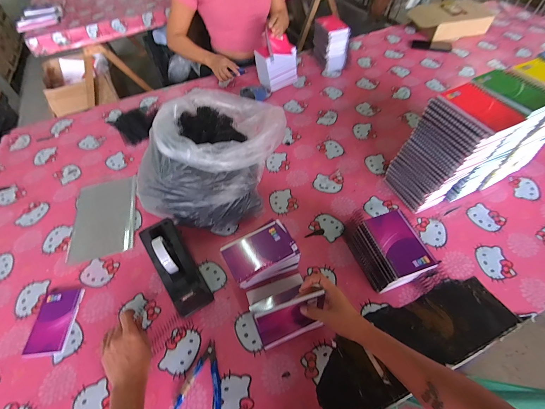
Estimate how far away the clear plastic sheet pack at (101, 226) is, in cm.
72.8
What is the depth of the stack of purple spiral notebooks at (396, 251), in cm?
57.6
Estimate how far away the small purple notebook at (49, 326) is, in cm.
58.1
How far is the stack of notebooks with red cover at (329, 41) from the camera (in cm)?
107.0
